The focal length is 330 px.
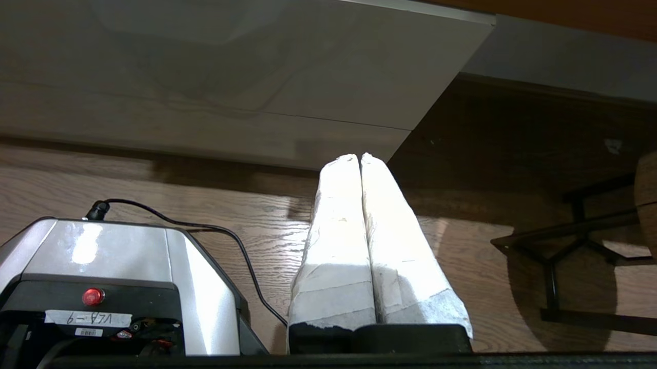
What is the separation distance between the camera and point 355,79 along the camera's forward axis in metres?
0.47

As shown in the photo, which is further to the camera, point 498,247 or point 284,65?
point 498,247

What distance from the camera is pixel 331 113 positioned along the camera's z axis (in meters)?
0.56

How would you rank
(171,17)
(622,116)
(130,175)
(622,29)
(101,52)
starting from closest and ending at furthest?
(622,29) < (171,17) < (101,52) < (130,175) < (622,116)

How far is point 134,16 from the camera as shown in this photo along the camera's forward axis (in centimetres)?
41.4

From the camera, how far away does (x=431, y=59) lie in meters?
0.41

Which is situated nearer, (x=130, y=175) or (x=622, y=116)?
(x=130, y=175)

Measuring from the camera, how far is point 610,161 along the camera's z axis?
3.367 ft

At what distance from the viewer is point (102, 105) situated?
0.61 meters

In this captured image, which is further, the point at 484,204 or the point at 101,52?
the point at 484,204

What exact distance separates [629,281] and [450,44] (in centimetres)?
101.4

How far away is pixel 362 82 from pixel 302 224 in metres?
0.48

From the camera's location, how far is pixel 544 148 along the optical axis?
101.4 cm

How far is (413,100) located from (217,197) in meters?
0.58

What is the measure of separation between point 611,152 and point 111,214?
1.46 meters

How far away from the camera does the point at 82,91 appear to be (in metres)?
0.57

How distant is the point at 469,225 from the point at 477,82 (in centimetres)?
47.5

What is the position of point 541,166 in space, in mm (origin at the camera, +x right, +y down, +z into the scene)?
(629, -63, 992)

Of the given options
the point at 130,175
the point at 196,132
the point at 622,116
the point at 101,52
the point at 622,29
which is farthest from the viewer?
the point at 622,116

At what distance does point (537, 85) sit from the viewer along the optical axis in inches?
40.87

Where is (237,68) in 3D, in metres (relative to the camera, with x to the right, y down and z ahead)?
(-0.139, -0.174, 0.483)

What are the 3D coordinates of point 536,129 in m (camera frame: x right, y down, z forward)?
(0.637, -0.181, 1.033)

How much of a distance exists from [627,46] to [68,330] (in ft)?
4.53
